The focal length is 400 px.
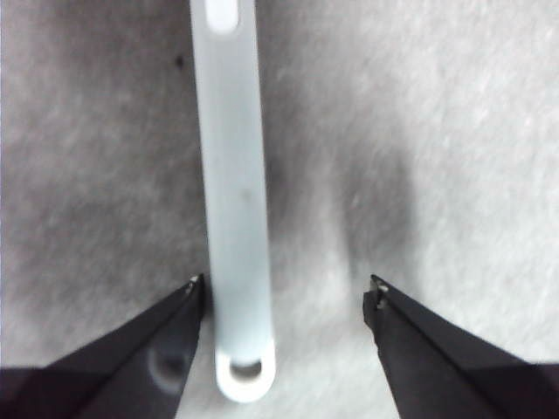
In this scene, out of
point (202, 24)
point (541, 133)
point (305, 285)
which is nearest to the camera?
point (202, 24)

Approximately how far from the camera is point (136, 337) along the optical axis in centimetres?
9.1

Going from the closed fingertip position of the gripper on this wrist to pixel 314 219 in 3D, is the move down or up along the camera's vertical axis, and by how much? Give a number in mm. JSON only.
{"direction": "up", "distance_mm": 26}

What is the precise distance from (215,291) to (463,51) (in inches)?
5.18

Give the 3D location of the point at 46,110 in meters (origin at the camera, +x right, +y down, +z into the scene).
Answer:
(-0.074, -0.031, 0.123)

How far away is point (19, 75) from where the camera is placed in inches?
4.80

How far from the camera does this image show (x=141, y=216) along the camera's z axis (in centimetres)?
12.8

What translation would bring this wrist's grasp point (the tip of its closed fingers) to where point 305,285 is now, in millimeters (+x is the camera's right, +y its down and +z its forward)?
(6, -3, 18)

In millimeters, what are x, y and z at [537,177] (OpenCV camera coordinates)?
(104, -13, 164)

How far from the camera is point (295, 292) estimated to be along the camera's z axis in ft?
0.46

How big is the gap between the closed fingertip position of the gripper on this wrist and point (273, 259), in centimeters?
2.0

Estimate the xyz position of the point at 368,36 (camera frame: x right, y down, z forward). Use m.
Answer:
(0.030, -0.065, 0.148)

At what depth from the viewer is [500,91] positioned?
0.16 m

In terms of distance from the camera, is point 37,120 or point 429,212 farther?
point 429,212

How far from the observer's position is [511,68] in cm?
16.2

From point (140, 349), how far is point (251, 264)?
47 mm

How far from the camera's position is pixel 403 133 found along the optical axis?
0.492ft

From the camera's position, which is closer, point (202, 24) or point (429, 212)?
point (202, 24)

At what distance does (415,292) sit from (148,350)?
100 millimetres

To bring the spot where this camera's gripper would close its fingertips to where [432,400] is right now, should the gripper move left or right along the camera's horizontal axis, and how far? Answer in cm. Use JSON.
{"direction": "right", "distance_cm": 3.2}

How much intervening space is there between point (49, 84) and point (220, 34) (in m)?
0.06

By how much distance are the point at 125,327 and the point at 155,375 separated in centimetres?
1.4

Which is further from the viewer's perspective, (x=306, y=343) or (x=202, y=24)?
(x=306, y=343)

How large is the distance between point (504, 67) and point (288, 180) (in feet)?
0.33

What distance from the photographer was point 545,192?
16.5 cm

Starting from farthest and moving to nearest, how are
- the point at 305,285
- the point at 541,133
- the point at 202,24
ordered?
1. the point at 541,133
2. the point at 305,285
3. the point at 202,24

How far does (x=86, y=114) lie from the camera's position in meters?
0.13
